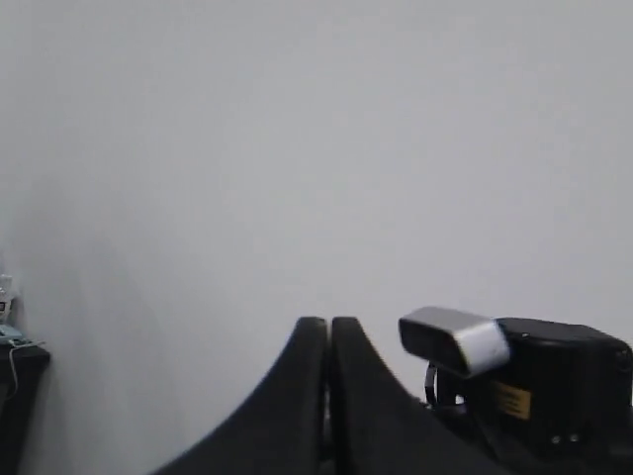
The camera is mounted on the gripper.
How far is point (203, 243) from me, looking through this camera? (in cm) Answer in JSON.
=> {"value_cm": 82.9}
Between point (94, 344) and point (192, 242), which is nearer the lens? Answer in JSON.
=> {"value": "point (192, 242)"}
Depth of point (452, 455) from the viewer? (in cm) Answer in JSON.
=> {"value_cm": 6.5}
